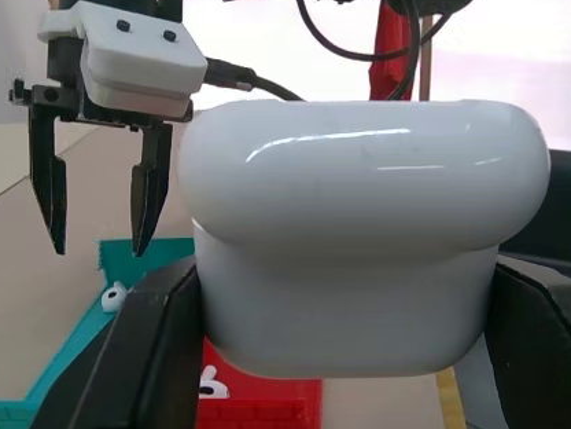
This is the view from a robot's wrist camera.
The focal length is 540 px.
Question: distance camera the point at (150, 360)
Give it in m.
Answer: 0.07 m

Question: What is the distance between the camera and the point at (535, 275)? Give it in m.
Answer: 0.08 m

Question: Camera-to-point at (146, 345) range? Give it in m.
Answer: 0.07 m

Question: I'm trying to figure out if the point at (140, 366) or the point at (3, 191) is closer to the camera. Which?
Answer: the point at (140, 366)

